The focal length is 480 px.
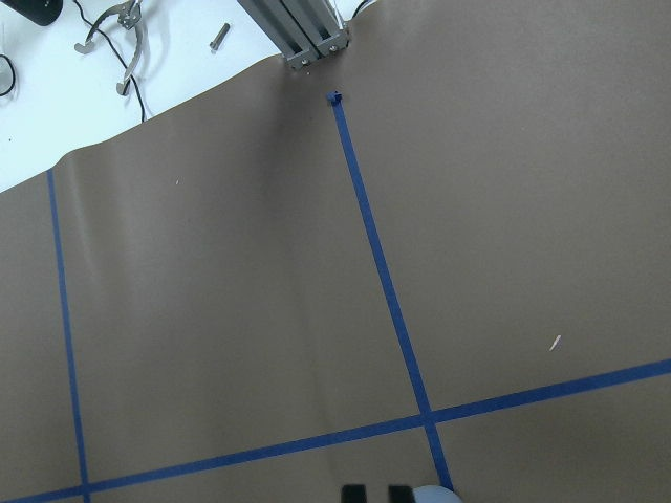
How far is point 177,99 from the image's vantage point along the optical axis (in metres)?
0.708

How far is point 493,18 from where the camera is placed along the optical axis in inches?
17.97

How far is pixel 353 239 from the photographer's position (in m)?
0.474

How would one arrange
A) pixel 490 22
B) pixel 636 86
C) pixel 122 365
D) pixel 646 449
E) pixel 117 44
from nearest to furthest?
pixel 646 449 < pixel 636 86 < pixel 490 22 < pixel 122 365 < pixel 117 44

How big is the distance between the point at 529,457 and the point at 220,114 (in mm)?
462

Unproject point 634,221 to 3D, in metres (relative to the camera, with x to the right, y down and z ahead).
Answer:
(0.240, -0.023, 0.390)

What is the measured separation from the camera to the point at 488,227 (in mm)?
430

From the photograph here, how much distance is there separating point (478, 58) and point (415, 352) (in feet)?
0.921

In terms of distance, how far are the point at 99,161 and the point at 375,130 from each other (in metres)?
0.362

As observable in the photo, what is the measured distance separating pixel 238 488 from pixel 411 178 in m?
0.348

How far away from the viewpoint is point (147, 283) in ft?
1.825

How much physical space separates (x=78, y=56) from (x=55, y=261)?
1.292 ft

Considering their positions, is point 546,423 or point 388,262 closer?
point 546,423

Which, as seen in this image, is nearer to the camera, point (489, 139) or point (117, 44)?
point (489, 139)

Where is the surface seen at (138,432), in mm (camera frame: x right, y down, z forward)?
(-217, 200, 531)

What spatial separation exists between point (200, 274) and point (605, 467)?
415mm

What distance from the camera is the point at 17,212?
651mm

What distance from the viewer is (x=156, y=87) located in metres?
0.728

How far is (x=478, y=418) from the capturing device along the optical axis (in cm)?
41.0

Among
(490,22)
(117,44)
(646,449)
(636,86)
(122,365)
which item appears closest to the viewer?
(646,449)

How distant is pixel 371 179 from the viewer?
18.76 inches

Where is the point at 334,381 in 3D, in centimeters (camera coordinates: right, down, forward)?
(-0.2, 12.5, 46.0)

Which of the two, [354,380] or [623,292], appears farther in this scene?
[354,380]
